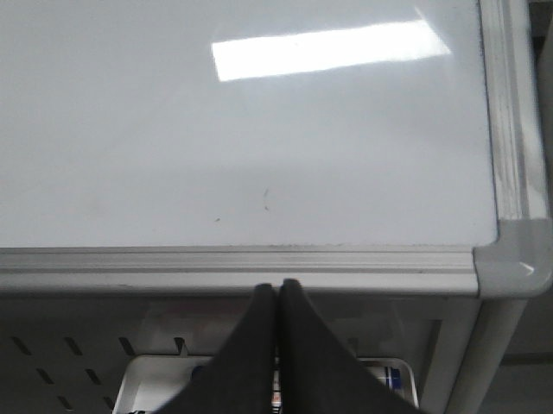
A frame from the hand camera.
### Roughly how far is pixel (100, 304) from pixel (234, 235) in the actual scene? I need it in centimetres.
about 7.4 centimetres

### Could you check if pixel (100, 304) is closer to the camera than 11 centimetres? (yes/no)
no

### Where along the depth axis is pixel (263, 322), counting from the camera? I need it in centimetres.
about 9.0 centimetres

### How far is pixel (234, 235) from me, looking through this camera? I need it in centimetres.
about 18.7 centimetres

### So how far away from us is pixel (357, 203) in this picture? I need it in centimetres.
about 18.5 centimetres

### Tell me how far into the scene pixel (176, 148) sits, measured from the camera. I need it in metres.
about 0.199 metres

